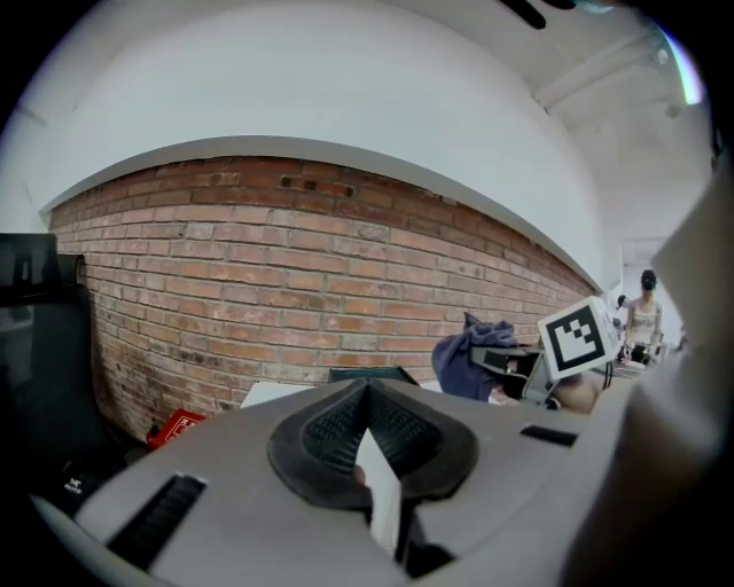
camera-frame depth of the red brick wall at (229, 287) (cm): 44
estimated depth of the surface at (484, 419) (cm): 5
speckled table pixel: no speckled table in view
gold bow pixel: no gold bow visible
